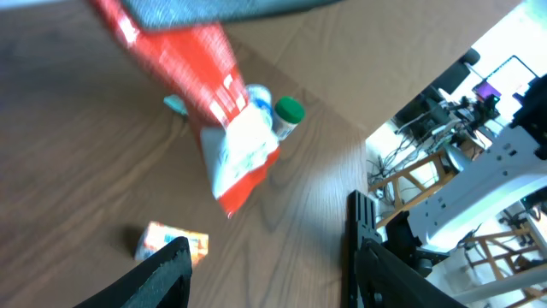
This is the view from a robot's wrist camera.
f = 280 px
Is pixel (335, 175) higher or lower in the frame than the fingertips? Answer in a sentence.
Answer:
Pixel (335, 175) is higher in the frame.
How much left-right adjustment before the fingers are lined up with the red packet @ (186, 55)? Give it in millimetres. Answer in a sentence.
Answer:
The TCP must translate sideways to align with the red packet @ (186, 55), by 25 millimetres to the left.
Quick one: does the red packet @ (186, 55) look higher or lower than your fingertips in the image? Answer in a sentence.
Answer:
In the image, the red packet @ (186, 55) appears higher than the fingertips.
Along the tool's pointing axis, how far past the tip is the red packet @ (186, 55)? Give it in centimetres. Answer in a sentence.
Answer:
Only counting the approach direction, the red packet @ (186, 55) is forward of the fingertip plane by 1.6 centimetres.
